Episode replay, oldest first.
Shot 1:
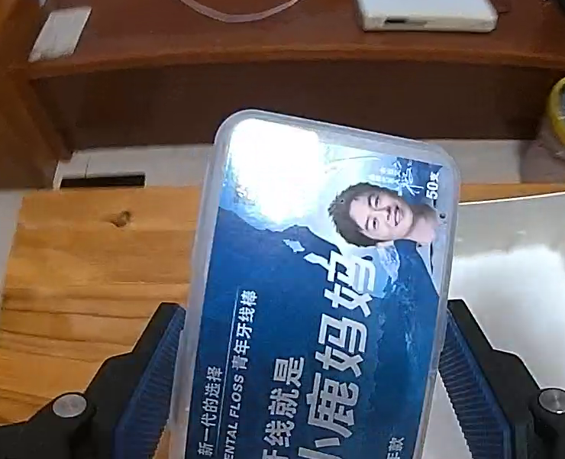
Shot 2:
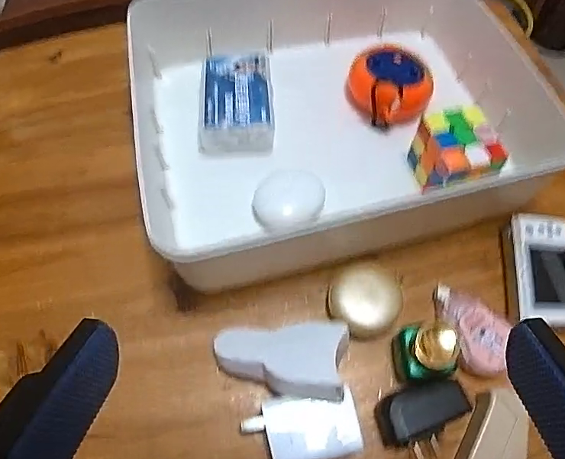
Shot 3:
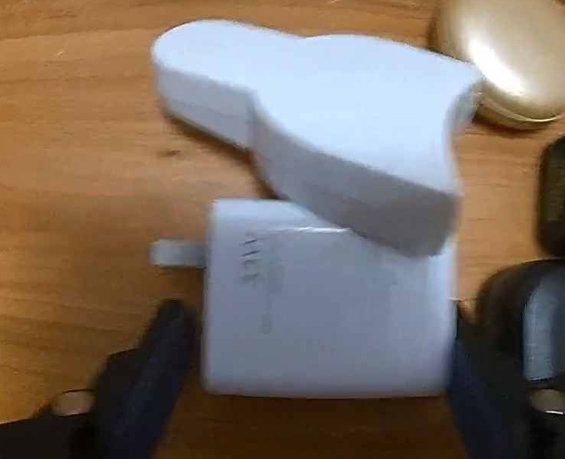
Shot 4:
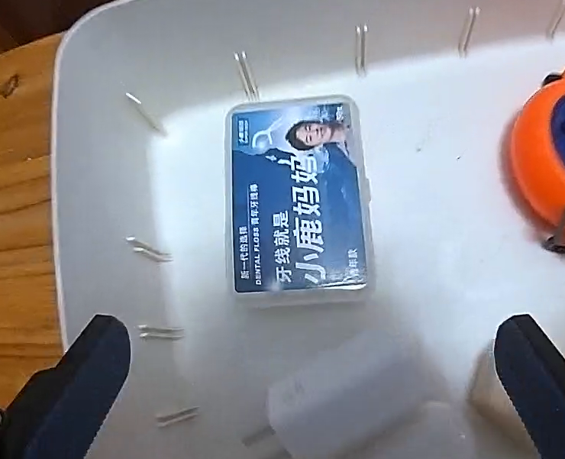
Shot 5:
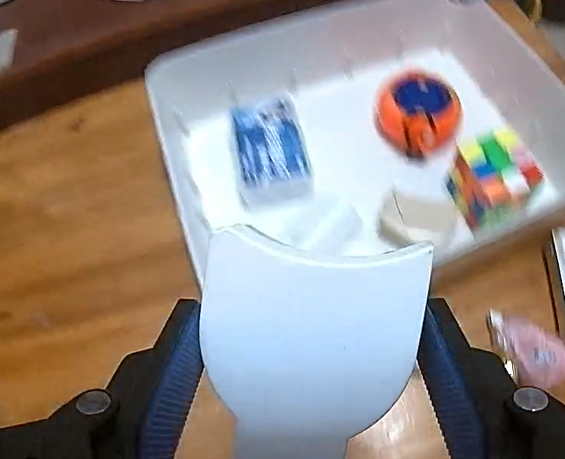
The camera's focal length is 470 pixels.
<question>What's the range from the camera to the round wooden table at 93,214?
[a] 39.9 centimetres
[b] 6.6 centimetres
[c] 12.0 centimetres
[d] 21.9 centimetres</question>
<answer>[a] 39.9 centimetres</answer>
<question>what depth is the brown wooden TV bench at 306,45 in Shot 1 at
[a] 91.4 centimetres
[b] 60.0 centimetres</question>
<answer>[a] 91.4 centimetres</answer>
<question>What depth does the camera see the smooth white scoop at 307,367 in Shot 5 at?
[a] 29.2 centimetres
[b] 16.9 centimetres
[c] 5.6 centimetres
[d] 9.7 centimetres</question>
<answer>[d] 9.7 centimetres</answer>
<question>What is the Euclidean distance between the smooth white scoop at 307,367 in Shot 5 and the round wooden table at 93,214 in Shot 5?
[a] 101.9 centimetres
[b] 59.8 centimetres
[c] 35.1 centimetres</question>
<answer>[c] 35.1 centimetres</answer>
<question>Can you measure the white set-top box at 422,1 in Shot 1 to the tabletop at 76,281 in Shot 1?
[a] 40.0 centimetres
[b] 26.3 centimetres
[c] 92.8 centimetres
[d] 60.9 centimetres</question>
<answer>[c] 92.8 centimetres</answer>
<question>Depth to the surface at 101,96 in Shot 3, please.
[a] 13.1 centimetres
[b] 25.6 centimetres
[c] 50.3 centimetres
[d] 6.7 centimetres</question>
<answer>[a] 13.1 centimetres</answer>
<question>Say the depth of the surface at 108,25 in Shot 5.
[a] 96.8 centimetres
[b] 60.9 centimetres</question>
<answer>[a] 96.8 centimetres</answer>
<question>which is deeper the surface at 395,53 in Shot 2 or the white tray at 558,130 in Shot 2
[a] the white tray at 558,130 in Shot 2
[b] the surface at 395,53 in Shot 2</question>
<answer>[b] the surface at 395,53 in Shot 2</answer>
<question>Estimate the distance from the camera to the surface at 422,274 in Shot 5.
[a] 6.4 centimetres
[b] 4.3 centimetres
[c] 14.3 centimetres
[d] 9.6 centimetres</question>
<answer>[d] 9.6 centimetres</answer>
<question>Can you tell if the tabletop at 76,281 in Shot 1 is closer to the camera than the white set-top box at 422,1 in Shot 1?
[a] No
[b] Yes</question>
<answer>[b] Yes</answer>
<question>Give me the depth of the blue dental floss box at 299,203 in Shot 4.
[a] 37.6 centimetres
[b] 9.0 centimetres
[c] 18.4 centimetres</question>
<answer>[c] 18.4 centimetres</answer>
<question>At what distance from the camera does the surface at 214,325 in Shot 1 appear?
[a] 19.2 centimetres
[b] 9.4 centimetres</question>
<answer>[b] 9.4 centimetres</answer>
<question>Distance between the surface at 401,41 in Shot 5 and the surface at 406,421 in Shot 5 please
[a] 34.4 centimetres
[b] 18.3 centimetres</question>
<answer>[a] 34.4 centimetres</answer>
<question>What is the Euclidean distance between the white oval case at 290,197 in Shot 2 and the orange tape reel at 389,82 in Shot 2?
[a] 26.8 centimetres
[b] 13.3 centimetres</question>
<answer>[b] 13.3 centimetres</answer>
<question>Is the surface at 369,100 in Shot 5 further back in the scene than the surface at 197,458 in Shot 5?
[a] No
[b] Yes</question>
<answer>[b] Yes</answer>
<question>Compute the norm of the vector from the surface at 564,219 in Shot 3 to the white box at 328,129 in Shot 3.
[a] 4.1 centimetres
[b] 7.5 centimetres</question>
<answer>[b] 7.5 centimetres</answer>
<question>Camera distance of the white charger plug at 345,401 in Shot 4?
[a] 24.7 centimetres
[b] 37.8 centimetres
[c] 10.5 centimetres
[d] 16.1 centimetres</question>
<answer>[d] 16.1 centimetres</answer>
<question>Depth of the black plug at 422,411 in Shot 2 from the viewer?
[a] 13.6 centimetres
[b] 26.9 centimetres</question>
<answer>[b] 26.9 centimetres</answer>
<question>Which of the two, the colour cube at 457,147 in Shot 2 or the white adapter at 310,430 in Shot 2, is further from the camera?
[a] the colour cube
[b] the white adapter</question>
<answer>[a] the colour cube</answer>
